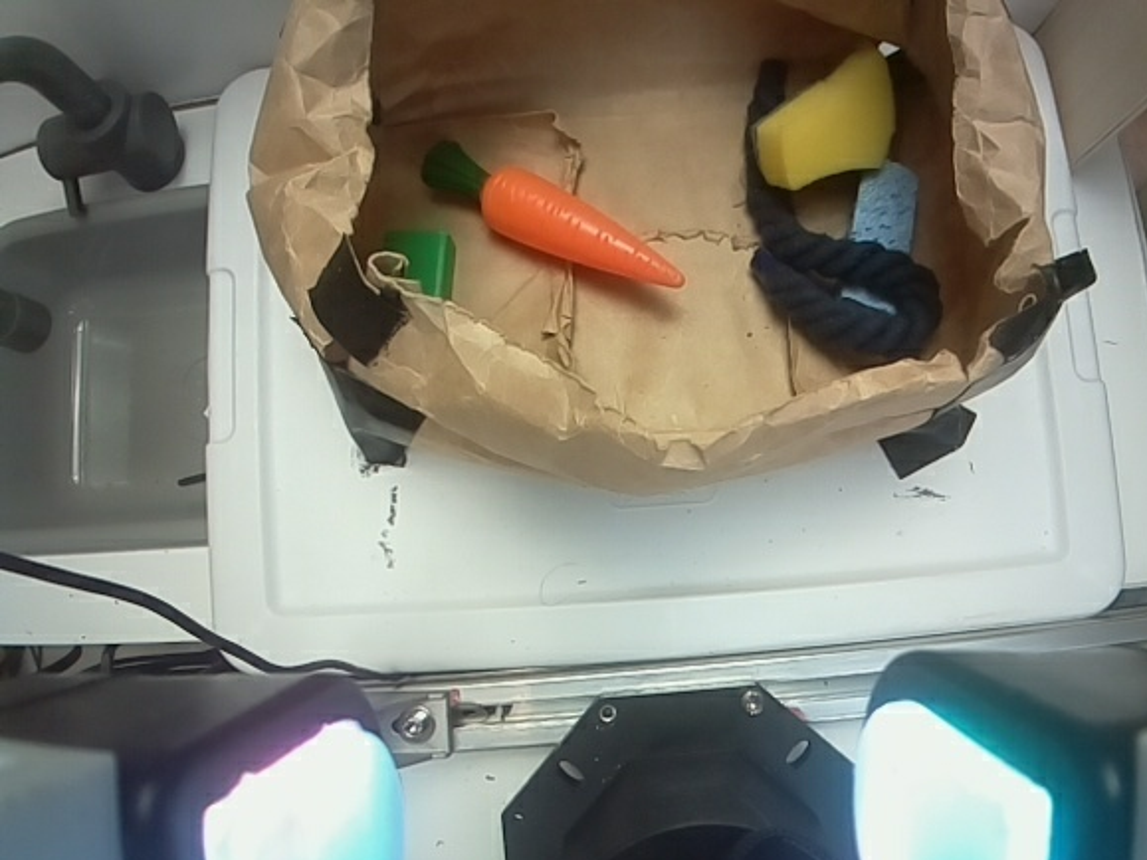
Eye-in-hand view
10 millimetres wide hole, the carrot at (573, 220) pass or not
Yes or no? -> no
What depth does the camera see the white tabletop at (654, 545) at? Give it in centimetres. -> 29.3 centimetres
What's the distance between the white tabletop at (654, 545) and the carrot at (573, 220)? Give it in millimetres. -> 145 millimetres
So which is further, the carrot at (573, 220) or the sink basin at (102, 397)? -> the sink basin
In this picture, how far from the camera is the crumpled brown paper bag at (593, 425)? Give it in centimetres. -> 17.1 centimetres
